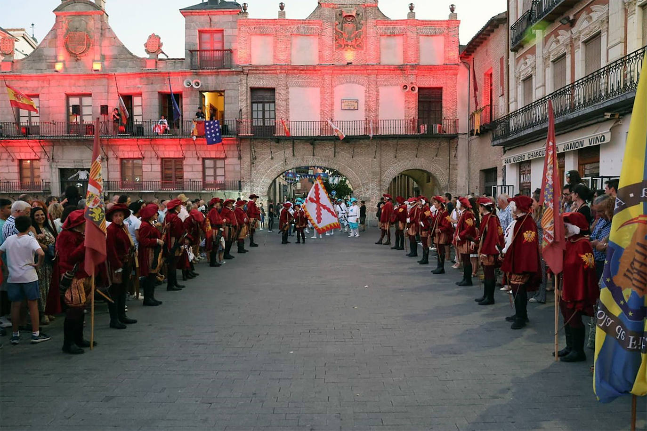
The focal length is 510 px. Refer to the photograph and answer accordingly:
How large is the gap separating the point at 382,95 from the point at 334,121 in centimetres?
335

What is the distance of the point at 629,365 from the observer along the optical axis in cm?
396

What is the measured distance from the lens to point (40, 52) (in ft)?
105

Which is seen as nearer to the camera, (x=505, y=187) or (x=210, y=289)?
(x=210, y=289)

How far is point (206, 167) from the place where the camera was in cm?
3203

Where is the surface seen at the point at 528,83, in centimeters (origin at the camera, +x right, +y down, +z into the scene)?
(848, -546, 2130)

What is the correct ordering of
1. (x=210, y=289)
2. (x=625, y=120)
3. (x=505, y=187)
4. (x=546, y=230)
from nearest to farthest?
(x=546, y=230) < (x=210, y=289) < (x=625, y=120) < (x=505, y=187)

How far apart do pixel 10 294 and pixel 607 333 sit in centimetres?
707

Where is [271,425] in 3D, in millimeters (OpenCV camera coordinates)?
(-446, 1815, 4453)

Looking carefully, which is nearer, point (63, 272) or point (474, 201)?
point (63, 272)

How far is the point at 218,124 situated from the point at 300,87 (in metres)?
6.11

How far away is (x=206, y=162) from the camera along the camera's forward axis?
32.0 meters

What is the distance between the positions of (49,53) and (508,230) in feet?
108

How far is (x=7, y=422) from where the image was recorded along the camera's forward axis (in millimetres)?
4578

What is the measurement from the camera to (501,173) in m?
24.1

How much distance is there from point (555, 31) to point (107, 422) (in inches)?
753

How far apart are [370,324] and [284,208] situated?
15250 mm

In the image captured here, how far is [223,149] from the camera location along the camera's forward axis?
31828 mm

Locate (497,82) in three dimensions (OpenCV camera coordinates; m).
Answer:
(8.33, -6.38, 24.59)

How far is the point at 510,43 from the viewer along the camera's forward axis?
73.6 feet

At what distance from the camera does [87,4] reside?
31.8 metres

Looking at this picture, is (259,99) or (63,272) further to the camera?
(259,99)

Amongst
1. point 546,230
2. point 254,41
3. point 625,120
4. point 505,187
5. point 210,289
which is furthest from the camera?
point 254,41
